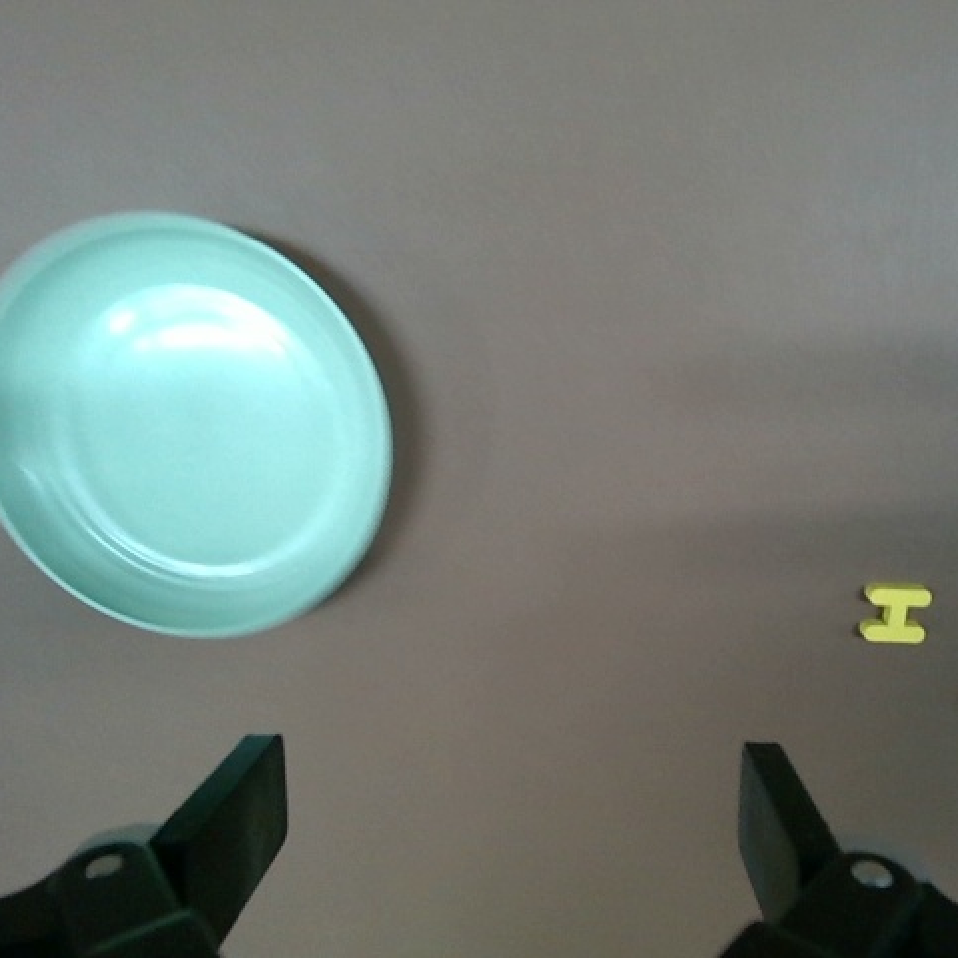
I want to know how far the mint green plate near (178, 428) is from the camera.

381 mm

Looking at the picture, what's the actual width of the mint green plate near (178, 428)?

204 mm

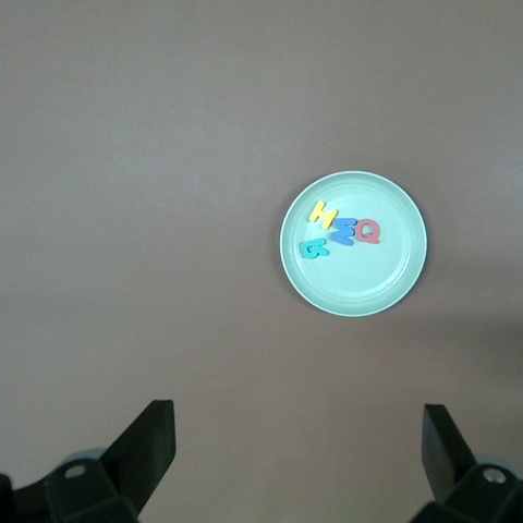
I want to know how far the round pale mint green plate near (362, 278) is from the camera.

602 mm

Looking at the picture, what's the actual width of the round pale mint green plate near (362, 278)?

200 mm

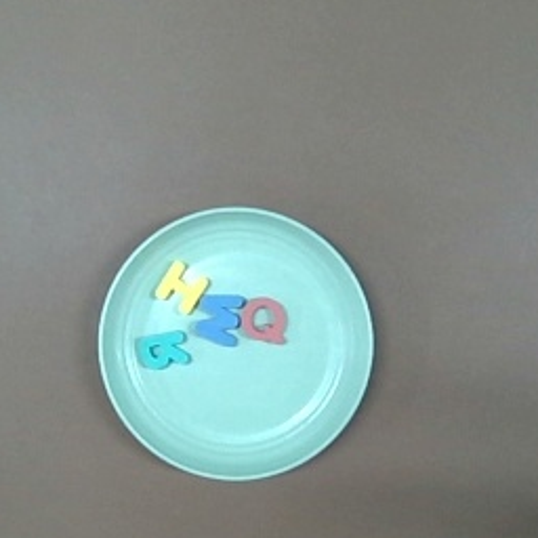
I want to know how far the round pale mint green plate near (249, 408) is from the camera.

619 mm

